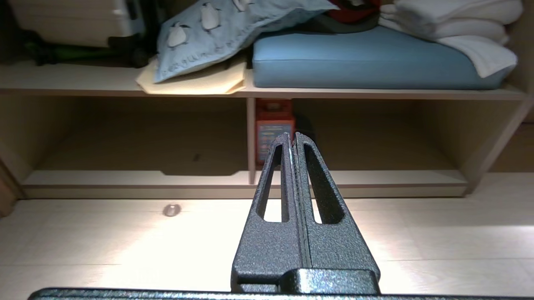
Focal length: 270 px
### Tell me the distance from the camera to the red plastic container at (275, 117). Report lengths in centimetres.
about 94.6 cm

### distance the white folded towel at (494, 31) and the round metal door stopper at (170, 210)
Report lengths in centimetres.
about 116.8 cm

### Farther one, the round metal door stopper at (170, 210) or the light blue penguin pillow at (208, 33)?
the round metal door stopper

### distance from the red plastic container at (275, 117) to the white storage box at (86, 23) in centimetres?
about 61.7 cm

